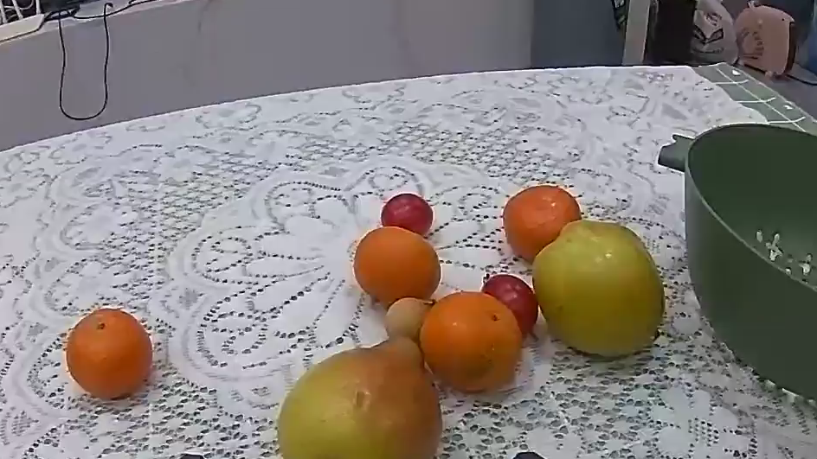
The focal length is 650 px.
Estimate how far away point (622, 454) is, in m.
0.27
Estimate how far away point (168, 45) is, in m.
1.47
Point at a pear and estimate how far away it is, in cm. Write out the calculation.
Pixel: (363, 419)
Edge pixels: (279, 448), (438, 406)
Size in pixels = √((438 − 279)² + (448 − 406)²) = 164 px
Real size ≈ 6.2 cm
Distance from the camera = focal length × real size ÷ size in pixels = 650 × 6.2 ÷ 164 = 24.6 cm
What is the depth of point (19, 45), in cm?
136.0
